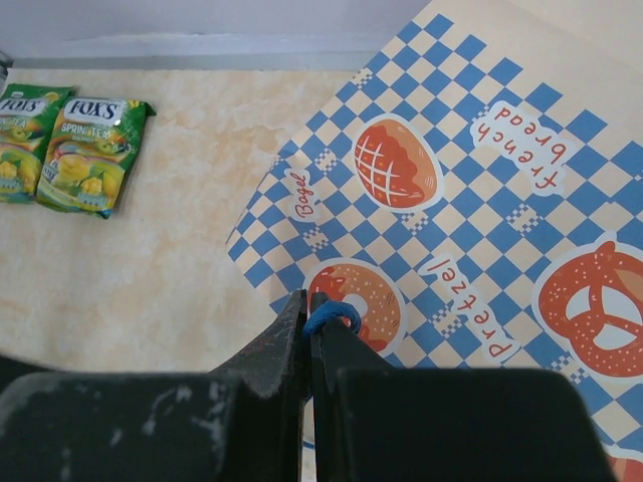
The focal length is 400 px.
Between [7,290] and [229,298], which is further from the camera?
[7,290]

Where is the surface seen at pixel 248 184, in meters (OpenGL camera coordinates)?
(-0.075, 0.062, -0.409)

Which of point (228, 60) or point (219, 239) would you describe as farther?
point (228, 60)

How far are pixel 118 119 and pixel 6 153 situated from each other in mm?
170

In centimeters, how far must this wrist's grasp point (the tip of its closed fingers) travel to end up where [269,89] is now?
33.4

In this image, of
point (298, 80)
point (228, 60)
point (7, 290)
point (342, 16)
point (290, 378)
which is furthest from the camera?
point (7, 290)

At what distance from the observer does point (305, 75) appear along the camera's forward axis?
410mm

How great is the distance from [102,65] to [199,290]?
34.9cm

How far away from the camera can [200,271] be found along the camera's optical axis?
40.9 cm

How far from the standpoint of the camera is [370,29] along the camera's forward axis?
387 mm

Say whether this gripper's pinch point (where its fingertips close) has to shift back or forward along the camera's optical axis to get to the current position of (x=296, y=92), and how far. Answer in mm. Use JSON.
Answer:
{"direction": "forward", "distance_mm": 260}

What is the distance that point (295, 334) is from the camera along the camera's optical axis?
98 mm

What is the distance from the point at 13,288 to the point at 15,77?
0.316 meters

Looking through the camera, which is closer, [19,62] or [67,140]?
[67,140]

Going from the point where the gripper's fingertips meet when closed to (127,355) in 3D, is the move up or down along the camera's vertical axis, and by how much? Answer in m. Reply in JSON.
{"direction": "down", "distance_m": 0.100}

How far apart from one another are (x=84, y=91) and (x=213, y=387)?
0.610m

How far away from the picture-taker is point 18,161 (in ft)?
1.603

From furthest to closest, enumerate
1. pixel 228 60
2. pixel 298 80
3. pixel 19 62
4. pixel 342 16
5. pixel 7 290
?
1. pixel 19 62
2. pixel 7 290
3. pixel 228 60
4. pixel 298 80
5. pixel 342 16

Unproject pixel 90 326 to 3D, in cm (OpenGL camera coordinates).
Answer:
(-26.2, -9.4, -44.4)

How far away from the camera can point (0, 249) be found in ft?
1.691

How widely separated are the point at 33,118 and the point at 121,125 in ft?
0.479

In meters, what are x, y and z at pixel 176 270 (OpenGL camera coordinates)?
(-0.155, -0.028, -0.419)

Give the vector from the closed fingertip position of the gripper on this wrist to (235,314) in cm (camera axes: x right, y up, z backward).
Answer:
(-8.0, -4.9, -23.8)

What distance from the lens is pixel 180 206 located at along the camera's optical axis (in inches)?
17.01

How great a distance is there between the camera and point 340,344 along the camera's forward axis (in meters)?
0.091

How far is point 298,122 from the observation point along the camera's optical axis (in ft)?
1.321

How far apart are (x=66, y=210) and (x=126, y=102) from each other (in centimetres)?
14.5
